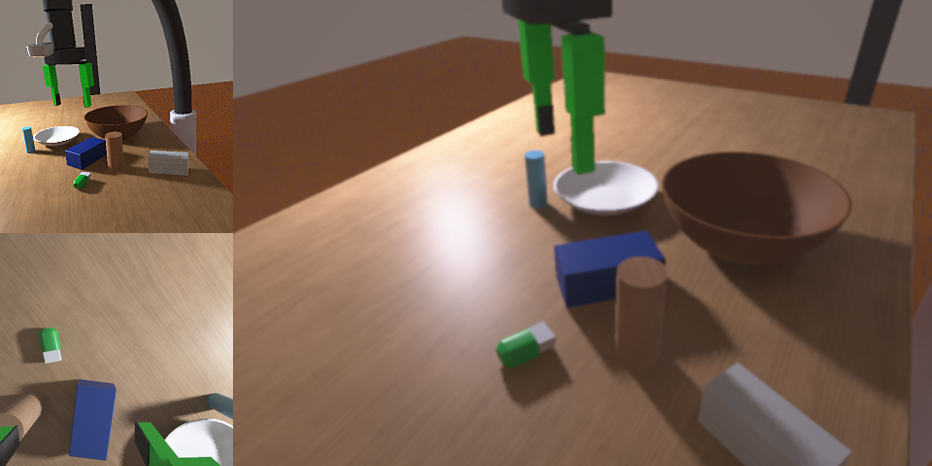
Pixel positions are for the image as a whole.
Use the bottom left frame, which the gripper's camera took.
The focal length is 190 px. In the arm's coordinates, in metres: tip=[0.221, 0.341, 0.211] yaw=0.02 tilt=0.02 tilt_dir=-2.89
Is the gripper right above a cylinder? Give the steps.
Cylinder: at (19, 414)
Where the gripper would land: (85, 391)
Offset right in the image ~ -0.072 m
Offset up in the image ~ -0.016 m
Image right, in the arm's axes = (cos(yaw), sin(yaw)) = (cos(0.02), sin(0.02)) = (1.000, 0.020)
Image up, in the arm's axes = (-sin(yaw), cos(yaw)) = (-0.020, 1.000)
Move = offset right * image right + offset up * image up = -0.072 * (1.000, 0.020) + (-0.016) * (-0.020, 1.000) = (-0.072, -0.017) m
Goal = tip + move = (0.221, 0.341) + (-0.072, -0.017) = (0.149, 0.324) m
Length of the move = sqrt((-0.072)**2 + (-0.017)**2) = 0.074 m
Lined up (within 0.02 m)? 0.074 >= 0.02, so no
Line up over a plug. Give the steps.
Plug: at (50, 345)
Where the gripper would land: (85, 391)
Offset right in the image ~ -0.048 m
Offset up in the image ~ 0.061 m
Image right, in the arm's axes = (cos(yaw), sin(yaw)) = (cos(0.02), sin(0.02)) = (1.000, 0.020)
Image up, in the arm's axes = (-sin(yaw), cos(yaw)) = (-0.020, 1.000)
Move = offset right * image right + offset up * image up = -0.048 * (1.000, 0.020) + 0.061 * (-0.020, 1.000) = (-0.049, 0.060) m
Goal = tip + move = (0.221, 0.341) + (-0.049, 0.060) = (0.172, 0.401) m
Length of the move = sqrt((-0.049)**2 + 0.060**2) = 0.077 m
Already lined up (within 0.02 m)? 0.077 >= 0.02, so no
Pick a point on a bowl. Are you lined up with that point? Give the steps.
Bowl: at (213, 445)
Where the gripper would land: (85, 391)
Offset right in the image ~ 0.196 m
Offset up in the image ~ -0.101 m
Image right, in the arm's axes = (cos(yaw), sin(yaw)) = (cos(0.02), sin(0.02)) = (1.000, 0.020)
Image up, in the arm's axes = (-sin(yaw), cos(yaw)) = (-0.020, 1.000)
Move = offset right * image right + offset up * image up = 0.196 * (1.000, 0.020) + (-0.101) * (-0.020, 1.000) = (0.198, -0.097) m
Goal = tip + move = (0.221, 0.341) + (0.198, -0.097) = (0.419, 0.244) m
Length of the move = sqrt(0.198**2 + (-0.097)**2) = 0.220 m
Lined up (within 0.02 m)? 0.220 >= 0.02, so no
